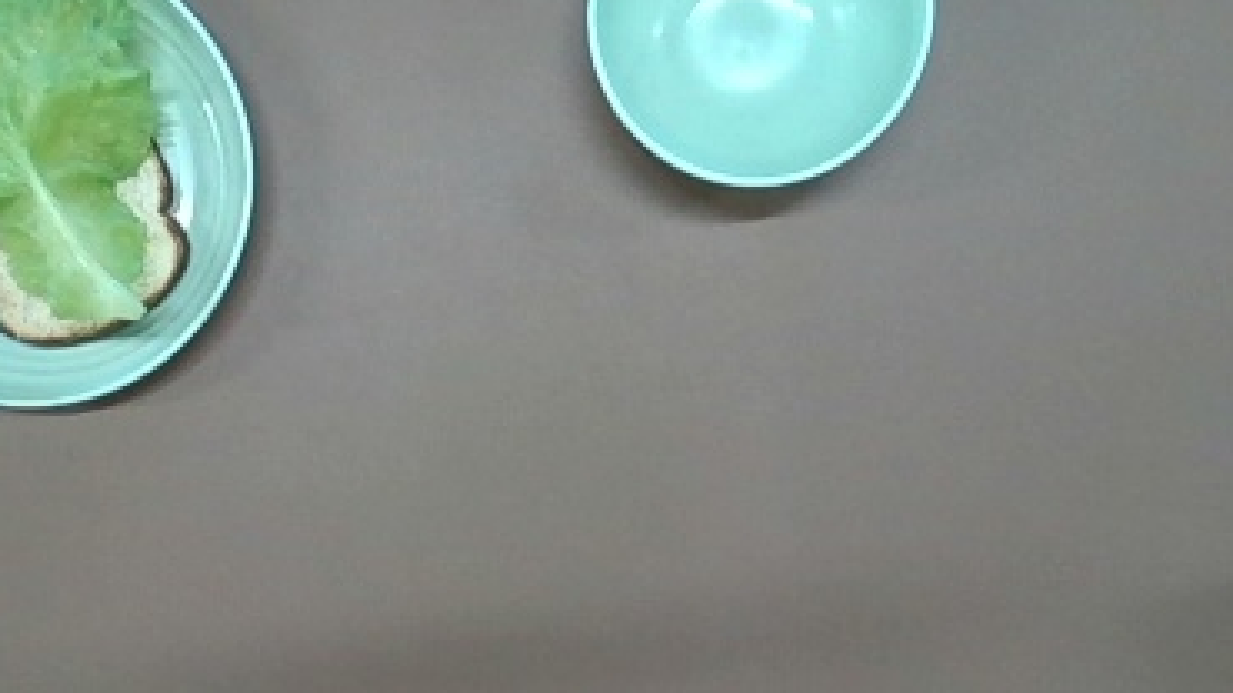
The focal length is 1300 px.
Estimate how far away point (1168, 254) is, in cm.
55.6
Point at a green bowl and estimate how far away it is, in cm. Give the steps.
Position in the image: (758, 11)
Edges: (588, 9), (931, 9)
Span in the image = 931 − 588 = 343 px
True span ≈ 13.4 cm
Distance = focal length × true span / span in the image = 1300 × 13.4 / 343 = 50.8 cm
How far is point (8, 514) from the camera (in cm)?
58.7
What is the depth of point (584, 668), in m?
0.583
